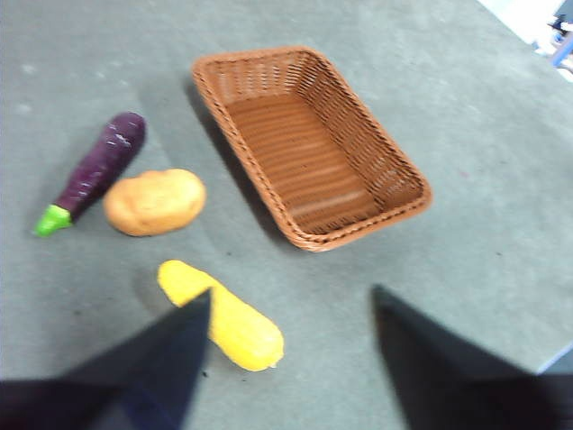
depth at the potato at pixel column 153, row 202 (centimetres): 38
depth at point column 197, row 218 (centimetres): 45
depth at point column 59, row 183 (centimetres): 43
